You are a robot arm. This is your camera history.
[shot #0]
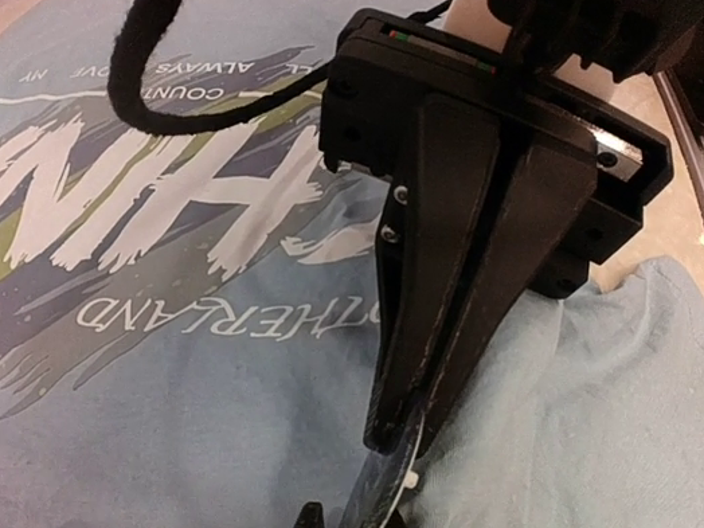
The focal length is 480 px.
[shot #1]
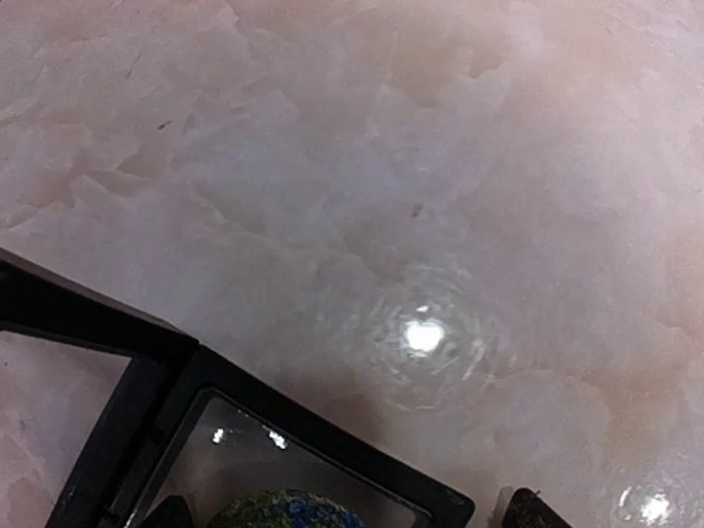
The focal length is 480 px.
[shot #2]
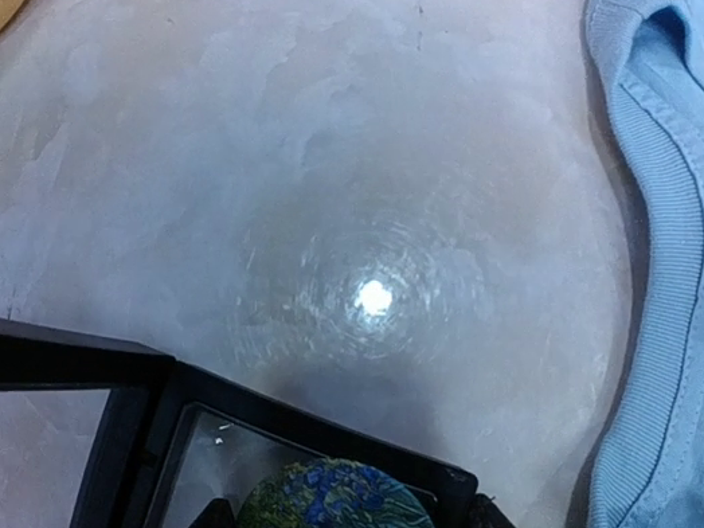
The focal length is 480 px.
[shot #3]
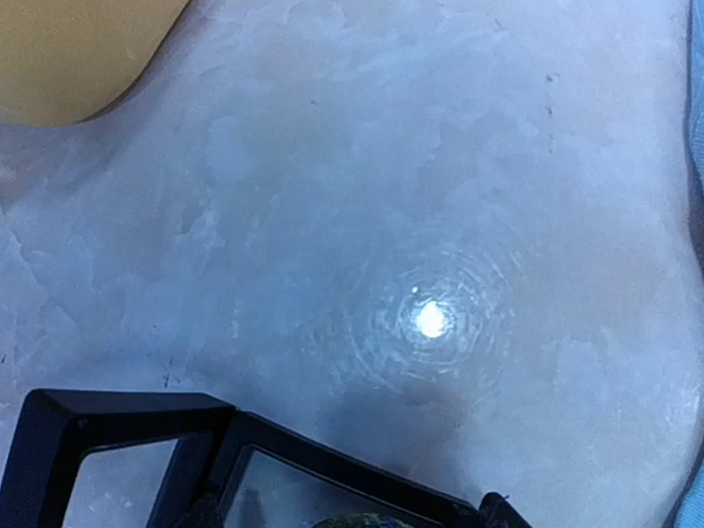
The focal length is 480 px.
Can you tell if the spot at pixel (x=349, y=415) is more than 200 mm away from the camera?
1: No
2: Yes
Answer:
1
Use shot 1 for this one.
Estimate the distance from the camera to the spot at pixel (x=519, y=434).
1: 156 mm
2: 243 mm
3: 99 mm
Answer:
3
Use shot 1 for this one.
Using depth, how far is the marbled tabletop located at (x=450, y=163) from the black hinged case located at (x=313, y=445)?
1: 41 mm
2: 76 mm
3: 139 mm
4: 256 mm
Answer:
2
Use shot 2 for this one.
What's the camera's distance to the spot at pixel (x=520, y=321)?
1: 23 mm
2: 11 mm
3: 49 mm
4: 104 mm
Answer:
4
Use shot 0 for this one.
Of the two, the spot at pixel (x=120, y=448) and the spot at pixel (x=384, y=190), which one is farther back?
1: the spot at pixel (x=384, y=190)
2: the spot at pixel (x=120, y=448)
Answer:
1
